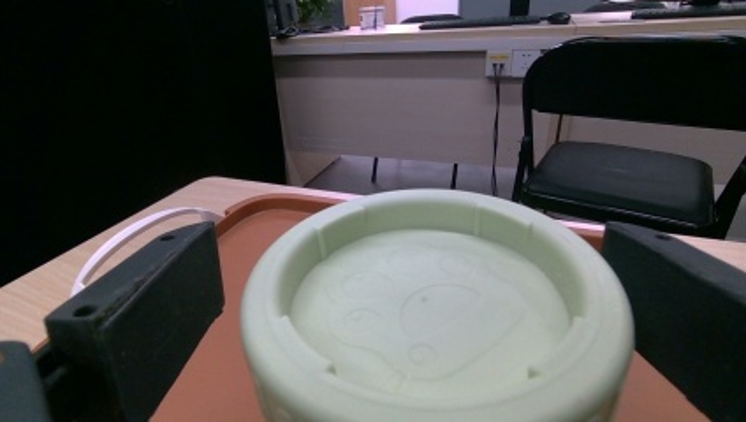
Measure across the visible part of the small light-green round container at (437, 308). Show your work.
True size ≈ 6.3 cm
Edges: (241, 305), (628, 305)
Size in pixels = 628 − 241 = 387 px
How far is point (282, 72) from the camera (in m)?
1.649
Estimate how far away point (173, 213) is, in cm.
21.4
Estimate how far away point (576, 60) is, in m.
0.732
